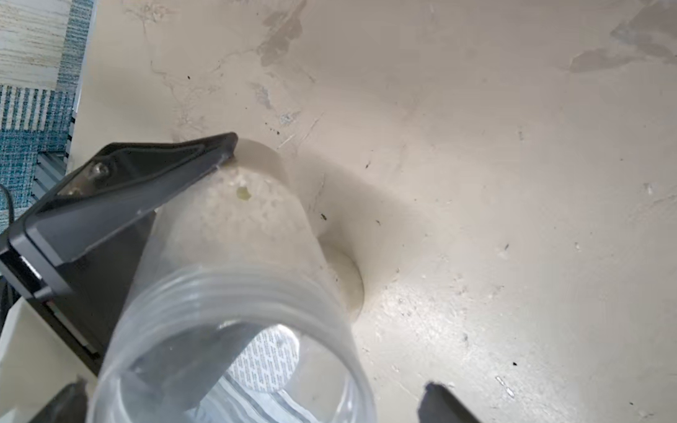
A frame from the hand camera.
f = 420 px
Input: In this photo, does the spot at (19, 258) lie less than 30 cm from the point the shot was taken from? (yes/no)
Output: Yes.
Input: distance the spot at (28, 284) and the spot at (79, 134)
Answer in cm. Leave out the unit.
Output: 53.0
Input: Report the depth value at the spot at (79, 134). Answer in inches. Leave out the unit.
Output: 22.8
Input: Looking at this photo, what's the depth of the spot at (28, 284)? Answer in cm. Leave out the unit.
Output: 14.9
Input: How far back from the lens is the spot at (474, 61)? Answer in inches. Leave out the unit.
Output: 13.6
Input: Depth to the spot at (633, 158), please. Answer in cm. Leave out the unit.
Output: 31.8
